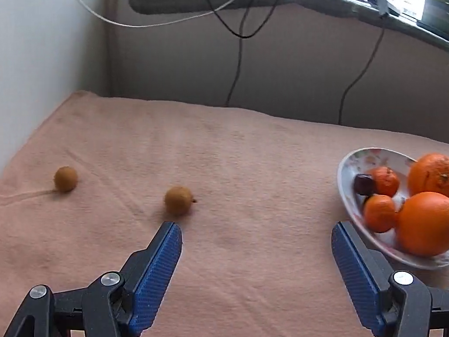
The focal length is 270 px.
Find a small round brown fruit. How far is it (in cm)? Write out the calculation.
Pixel: (178, 199)
Opposite edges: (165, 207), (191, 193)
Size in pixels = sqrt((191 - 165)**2 + (207 - 193)**2) = 30 px
Real size ~ 2.7 cm
Depth = focal length * real size / size in pixels = 270 * 2.7 / 30 = 24.3 cm
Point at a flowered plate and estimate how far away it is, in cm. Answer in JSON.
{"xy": [360, 161], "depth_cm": 31.1}
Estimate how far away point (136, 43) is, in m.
0.46
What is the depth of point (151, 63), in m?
0.48
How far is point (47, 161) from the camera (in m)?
0.24
